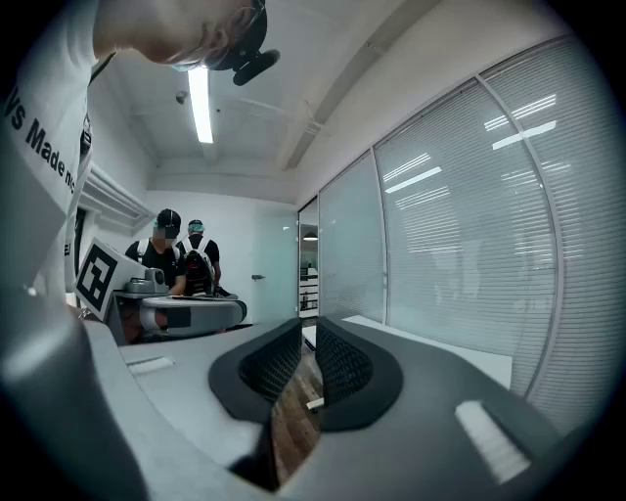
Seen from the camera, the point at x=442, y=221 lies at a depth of 2.4 ft.
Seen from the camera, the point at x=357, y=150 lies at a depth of 4.7 ft.
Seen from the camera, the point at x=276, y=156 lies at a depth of 9.0 ft.
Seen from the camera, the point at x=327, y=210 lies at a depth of 6.5 ft.
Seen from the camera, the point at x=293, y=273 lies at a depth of 9.3 ft.
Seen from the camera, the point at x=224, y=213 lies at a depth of 7.9 ft.
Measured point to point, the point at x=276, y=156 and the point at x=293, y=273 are 8.0 ft apart.
